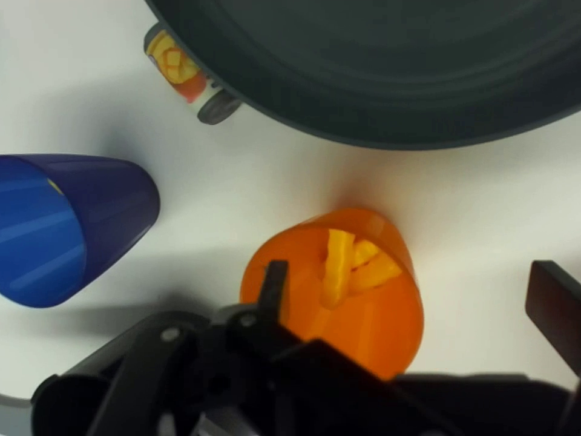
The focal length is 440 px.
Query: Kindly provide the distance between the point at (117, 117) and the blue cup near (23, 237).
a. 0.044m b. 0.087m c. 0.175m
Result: b
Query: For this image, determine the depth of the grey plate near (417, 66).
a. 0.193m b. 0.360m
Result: a
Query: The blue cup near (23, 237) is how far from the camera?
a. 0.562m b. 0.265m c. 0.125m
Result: b
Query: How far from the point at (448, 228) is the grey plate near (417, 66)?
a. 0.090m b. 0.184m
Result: a
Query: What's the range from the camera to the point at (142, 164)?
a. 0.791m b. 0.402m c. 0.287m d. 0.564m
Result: c
